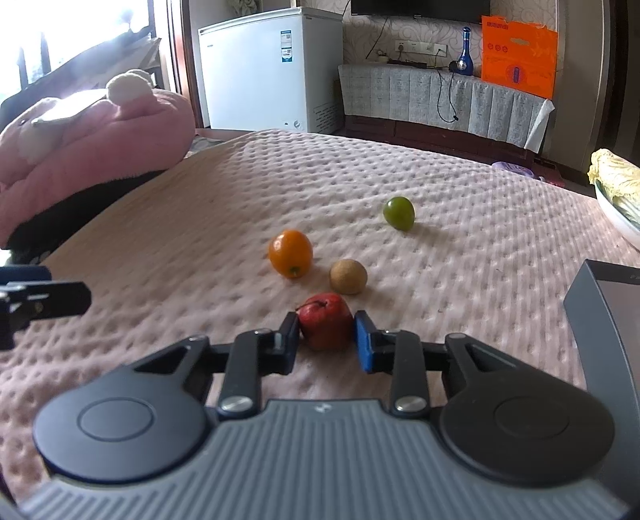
The small red fruit seen at (325, 325) or the pink quilted bed cover seen at (440, 192), which one's closer?
Answer:
small red fruit
The green fruit seen at (399, 213) or the brown round fruit seen at (348, 282), which one's closer?
Answer:
brown round fruit
The orange fruit seen at (290, 253) or the surface at (136, 146), which one's closer?
Answer:
orange fruit seen at (290, 253)
The surface at (267, 279) or the surface at (273, 227), which one's closer?
Answer:
surface at (267, 279)
The surface at (396, 160) or the surface at (507, 67), which one's closer?
Answer:
surface at (396, 160)
The surface at (554, 133) or the surface at (387, 298), which one's closer?
Answer:
surface at (387, 298)
Length of the straight line joining the pink quilted bed cover seen at (440, 192) and the surface at (554, 133), in millimetres? No need to be exact. Leave out the unit.
Answer:
1859
